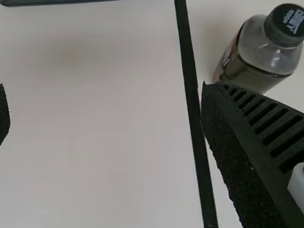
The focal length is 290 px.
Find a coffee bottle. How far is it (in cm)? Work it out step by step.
Position in the image: (251, 54)
Opposite edges: (237, 35), (299, 61)
Size in pixels = sqrt((299 - 237)^2 + (61 - 35)^2) = 67 px
Physical size ≈ 6.7 cm
Depth = focal length * physical size / size in pixels = 290 * 6.7 / 67 = 29.0 cm
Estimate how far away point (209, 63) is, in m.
0.43
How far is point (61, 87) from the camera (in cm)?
41.3
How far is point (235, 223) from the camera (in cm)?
34.3
